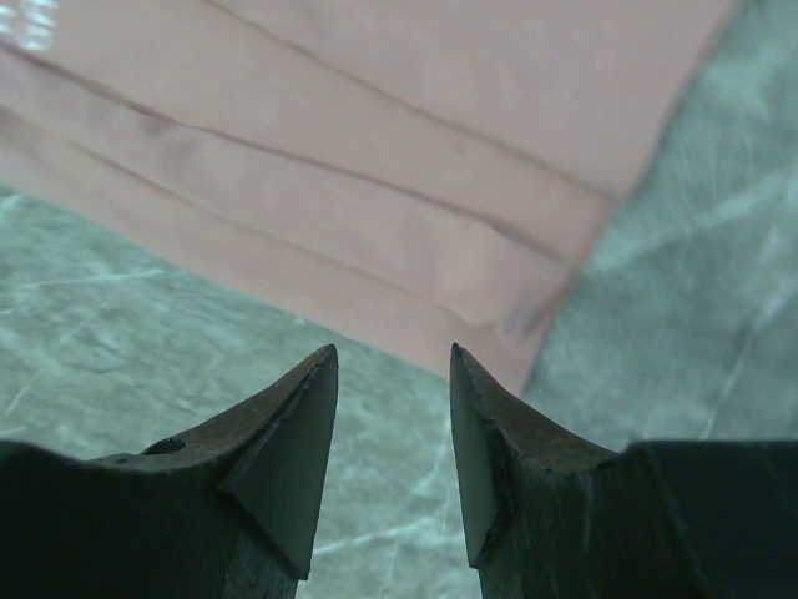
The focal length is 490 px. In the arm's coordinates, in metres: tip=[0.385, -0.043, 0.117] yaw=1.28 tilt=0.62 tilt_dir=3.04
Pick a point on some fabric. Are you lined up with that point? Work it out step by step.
Fabric: at (400, 171)
Spot straight below the gripper: (427, 282)
Gap right in the picture ≈ -0.013 m
Gap up in the picture ≈ 0.054 m
Picture right, in the arm's axes = (cos(yaw), sin(yaw)) = (cos(1.28), sin(1.28)) = (0.287, 0.958)
Picture up, in the arm's axes = (-sin(yaw), cos(yaw)) = (-0.958, 0.287)
Move = gap right * picture right + gap up * picture up = -0.013 * (0.287, 0.958) + 0.054 * (-0.958, 0.287) = (-0.055, 0.003) m
New position = tip + move = (0.385, -0.043) + (-0.055, 0.003) = (0.330, -0.040) m
Distance to move = sqrt((-0.055)^2 + 0.003^2) = 0.055 m
Lined up (within 0.02 m)? 0.055 >= 0.02, so no
